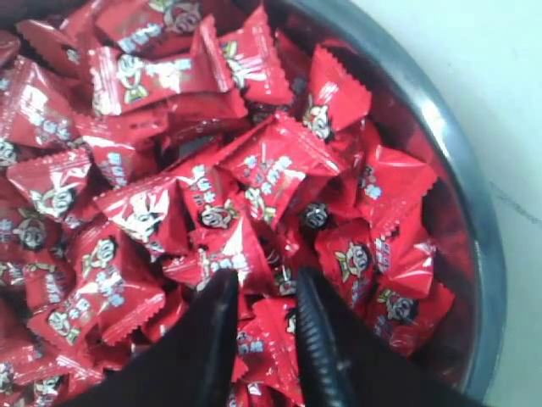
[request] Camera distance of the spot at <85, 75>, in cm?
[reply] Approx. 14.6 centimeters
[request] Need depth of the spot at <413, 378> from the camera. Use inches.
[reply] Approx. 2.6 inches
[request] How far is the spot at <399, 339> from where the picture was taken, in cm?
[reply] Approx. 14.7 centimeters
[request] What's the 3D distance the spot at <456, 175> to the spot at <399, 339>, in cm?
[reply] Approx. 6.5 centimeters
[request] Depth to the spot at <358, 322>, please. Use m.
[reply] Approx. 0.086 meters
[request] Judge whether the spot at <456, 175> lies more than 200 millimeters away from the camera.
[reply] No
